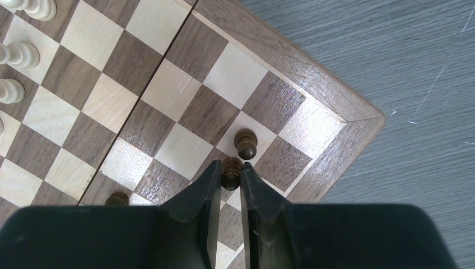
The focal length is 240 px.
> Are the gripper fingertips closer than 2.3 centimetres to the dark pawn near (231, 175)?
Yes.
